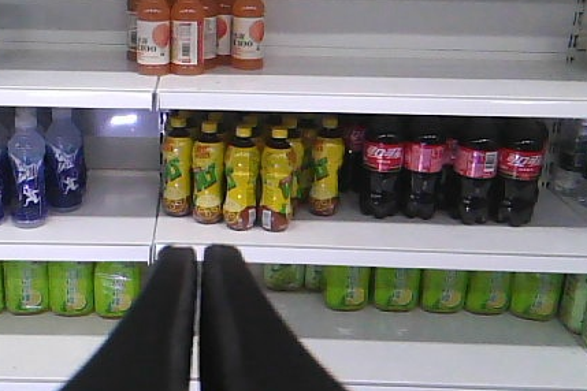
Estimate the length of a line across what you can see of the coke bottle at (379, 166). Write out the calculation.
True span: about 5.9 cm
Opposite edges: (364, 165), (399, 168)
Span in pixels = sqrt((399 - 364)^2 + (168 - 165)^2) = 35 px
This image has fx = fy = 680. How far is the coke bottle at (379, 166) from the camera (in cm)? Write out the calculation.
Distance from the camera = focal length * true span / span in pixels = 680 * 5.9 / 35 = 114.6 cm
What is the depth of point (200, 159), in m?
1.119
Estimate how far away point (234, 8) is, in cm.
110.2
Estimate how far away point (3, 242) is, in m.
1.255
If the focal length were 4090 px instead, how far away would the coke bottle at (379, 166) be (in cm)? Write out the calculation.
Distance from the camera = focal length * true span / span in pixels = 4090 * 5.9 / 35 = 689.5 cm
